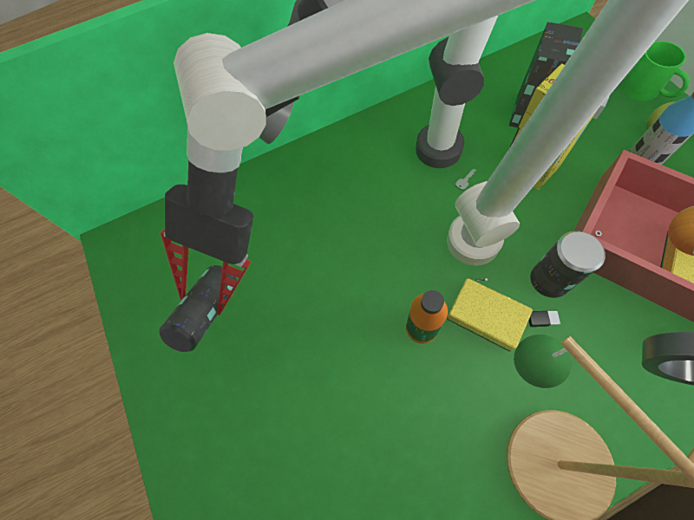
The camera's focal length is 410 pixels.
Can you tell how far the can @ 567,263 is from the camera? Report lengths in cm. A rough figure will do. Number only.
58
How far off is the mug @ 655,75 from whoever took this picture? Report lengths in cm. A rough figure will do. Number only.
79
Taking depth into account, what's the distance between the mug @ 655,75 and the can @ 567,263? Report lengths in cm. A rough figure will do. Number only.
50
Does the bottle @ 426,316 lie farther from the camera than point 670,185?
No.
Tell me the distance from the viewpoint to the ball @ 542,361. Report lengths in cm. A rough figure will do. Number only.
42
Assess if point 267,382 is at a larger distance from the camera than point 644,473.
Yes.
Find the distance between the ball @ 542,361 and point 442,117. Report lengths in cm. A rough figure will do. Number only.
46
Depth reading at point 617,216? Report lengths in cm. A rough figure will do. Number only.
74
